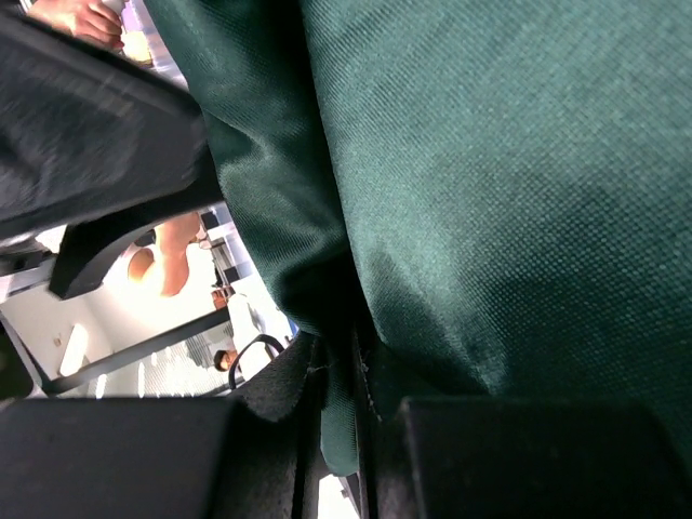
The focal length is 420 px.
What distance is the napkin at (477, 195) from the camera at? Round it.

7cm

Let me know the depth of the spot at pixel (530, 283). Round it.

7cm

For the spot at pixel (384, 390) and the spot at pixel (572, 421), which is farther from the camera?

the spot at pixel (384, 390)

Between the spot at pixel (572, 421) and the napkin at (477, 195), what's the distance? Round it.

5cm

